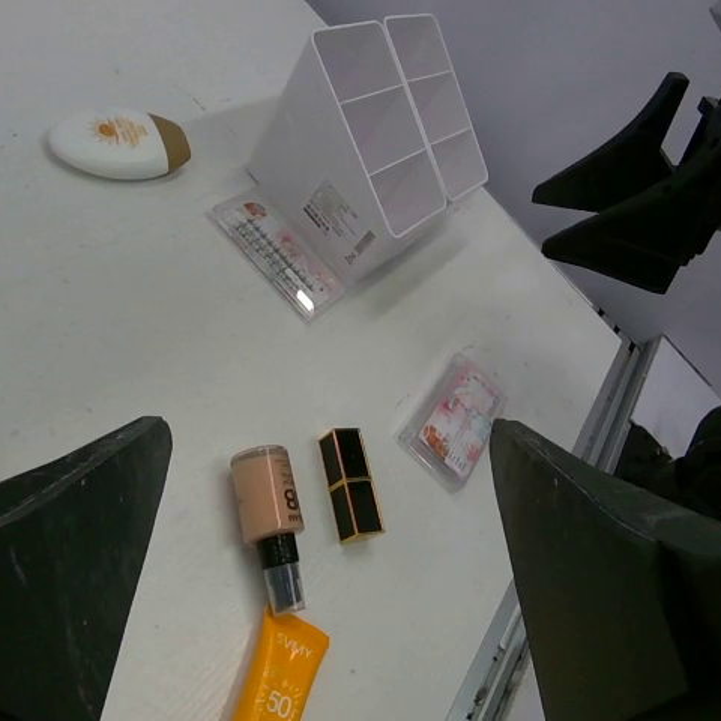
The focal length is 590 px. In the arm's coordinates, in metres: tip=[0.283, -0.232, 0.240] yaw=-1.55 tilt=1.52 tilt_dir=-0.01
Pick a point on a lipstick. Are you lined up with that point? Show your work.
Lipstick: at (269, 503)
Where the gripper would land if it went straight down: (126, 611)
Error right in the image: about 0.061 m
Error up in the image: about 0.061 m
Image right, in the arm's axes = (cos(yaw), sin(yaw)) = (cos(-1.55), sin(-1.55)) = (0.021, -1.000)
Image up, in the arm's axes = (-sin(yaw), cos(yaw)) = (1.000, 0.021)
Move = error right * image right + error up * image up = 0.061 * (0.021, -1.000) + 0.061 * (1.000, 0.021) = (0.062, -0.060) m
Goal = tip + move = (0.283, -0.232) + (0.062, -0.060) = (0.345, -0.292) m
Distance to move = sqrt(0.062^2 + (-0.060)^2) = 0.086 m
Lined up (within 0.02 m)? 0.086 >= 0.02, so no
